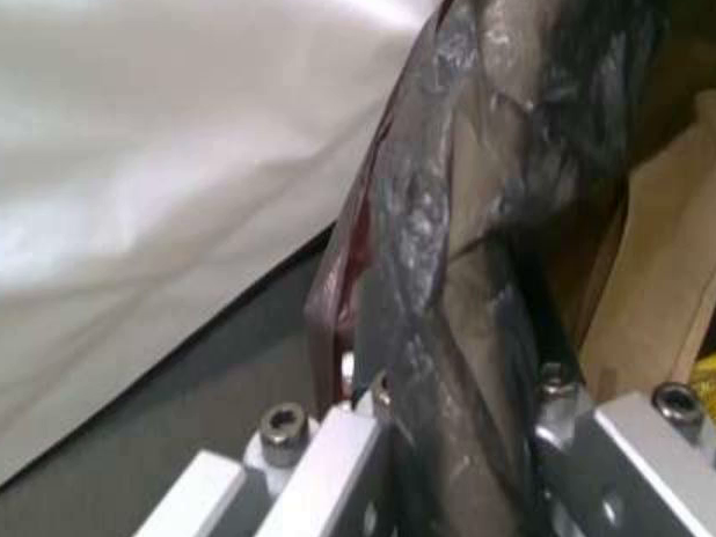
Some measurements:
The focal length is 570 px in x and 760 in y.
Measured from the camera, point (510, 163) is 4.0in away.
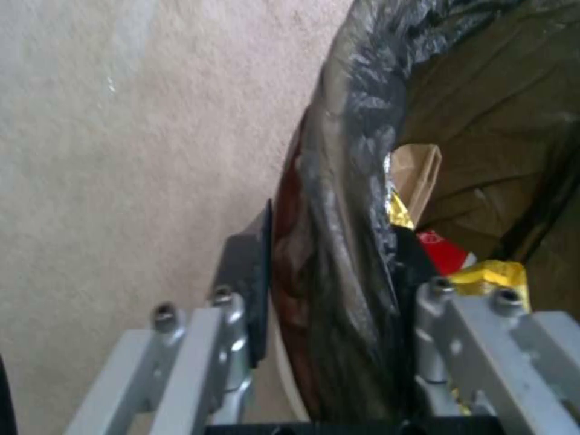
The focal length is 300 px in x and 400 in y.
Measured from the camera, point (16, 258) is 12.9in away.
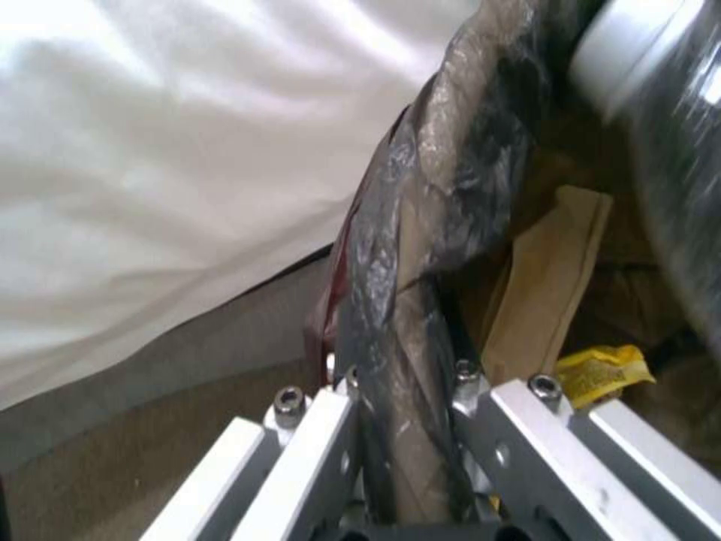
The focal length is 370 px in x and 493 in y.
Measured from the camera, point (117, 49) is 7.8in away.
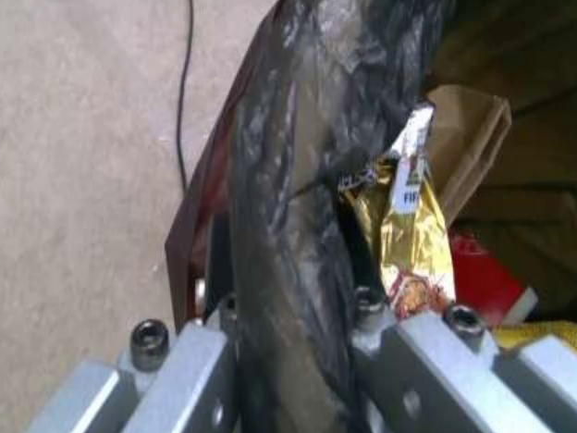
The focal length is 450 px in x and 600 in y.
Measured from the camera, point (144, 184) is 21.8in away.
